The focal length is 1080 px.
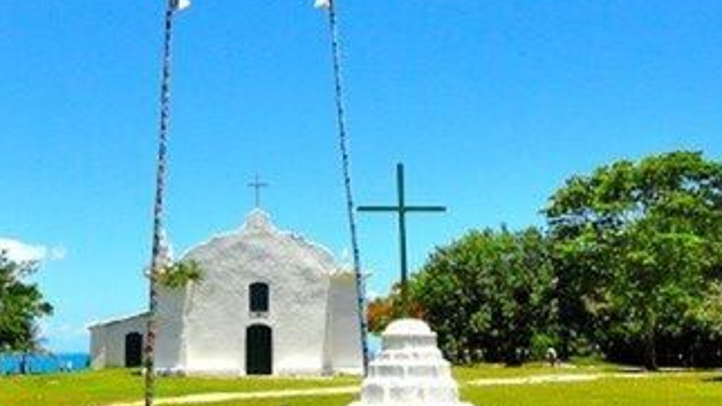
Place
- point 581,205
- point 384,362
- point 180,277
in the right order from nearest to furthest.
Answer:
1. point 384,362
2. point 180,277
3. point 581,205

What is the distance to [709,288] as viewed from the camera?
1964 inches

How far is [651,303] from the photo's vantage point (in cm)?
5346

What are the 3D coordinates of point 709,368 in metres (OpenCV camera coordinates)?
(18.53, 8.84, 59.99)

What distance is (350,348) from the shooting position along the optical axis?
53054 millimetres

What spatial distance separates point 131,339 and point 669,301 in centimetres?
3172

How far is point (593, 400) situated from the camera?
31.4 meters

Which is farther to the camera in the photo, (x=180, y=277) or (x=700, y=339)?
(x=700, y=339)

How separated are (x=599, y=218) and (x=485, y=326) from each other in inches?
530

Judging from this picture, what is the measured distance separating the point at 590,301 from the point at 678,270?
1257 cm

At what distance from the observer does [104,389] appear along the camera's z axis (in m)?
39.2

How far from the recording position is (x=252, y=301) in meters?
52.9

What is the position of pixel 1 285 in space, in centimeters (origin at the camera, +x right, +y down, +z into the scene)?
(-1911, 443, 5645)

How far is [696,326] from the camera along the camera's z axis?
2103 inches

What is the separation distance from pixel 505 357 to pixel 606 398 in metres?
39.1

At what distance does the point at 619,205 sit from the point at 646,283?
19.7 ft

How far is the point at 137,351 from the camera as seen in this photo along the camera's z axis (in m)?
64.5

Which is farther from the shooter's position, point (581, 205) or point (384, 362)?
point (581, 205)

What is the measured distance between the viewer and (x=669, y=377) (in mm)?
46281

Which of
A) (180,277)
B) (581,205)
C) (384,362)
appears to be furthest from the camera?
(581,205)

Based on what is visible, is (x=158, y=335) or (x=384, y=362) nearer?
(x=384, y=362)

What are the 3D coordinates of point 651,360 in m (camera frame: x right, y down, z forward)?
(15.76, 8.54, 61.01)

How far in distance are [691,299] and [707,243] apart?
6565 millimetres
